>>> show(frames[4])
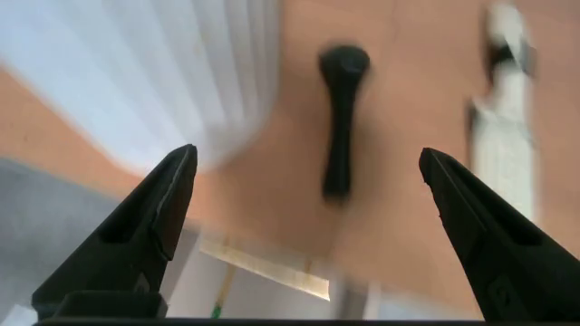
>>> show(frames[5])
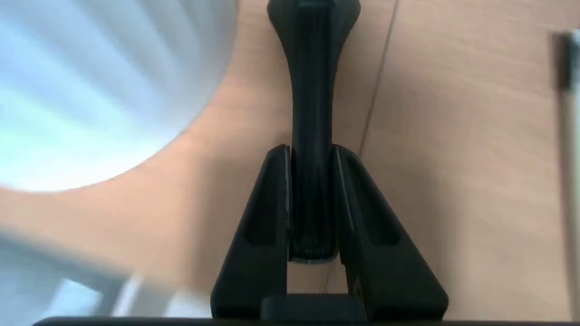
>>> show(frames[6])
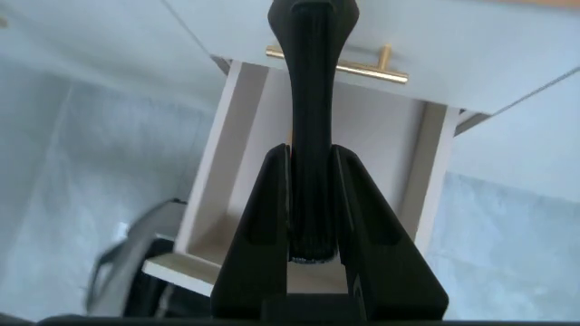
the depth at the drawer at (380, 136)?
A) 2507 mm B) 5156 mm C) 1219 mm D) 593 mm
D)

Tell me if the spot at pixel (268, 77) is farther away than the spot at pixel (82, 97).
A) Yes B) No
B)

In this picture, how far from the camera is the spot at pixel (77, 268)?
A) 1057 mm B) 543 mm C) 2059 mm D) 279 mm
A)

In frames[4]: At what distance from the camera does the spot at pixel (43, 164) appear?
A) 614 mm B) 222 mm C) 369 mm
B)

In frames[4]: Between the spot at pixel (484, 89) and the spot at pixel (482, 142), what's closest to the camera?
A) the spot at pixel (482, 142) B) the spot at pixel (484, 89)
A)

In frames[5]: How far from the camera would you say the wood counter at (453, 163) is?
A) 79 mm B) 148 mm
B)

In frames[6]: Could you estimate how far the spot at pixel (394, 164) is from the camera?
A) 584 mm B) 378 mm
A)

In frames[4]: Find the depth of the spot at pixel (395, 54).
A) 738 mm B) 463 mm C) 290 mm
C)

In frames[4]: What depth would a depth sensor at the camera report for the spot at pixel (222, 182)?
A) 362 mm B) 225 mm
B)

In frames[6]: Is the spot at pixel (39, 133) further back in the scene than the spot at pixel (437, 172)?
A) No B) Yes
B)

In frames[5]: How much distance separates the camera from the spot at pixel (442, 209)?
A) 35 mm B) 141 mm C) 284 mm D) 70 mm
B)

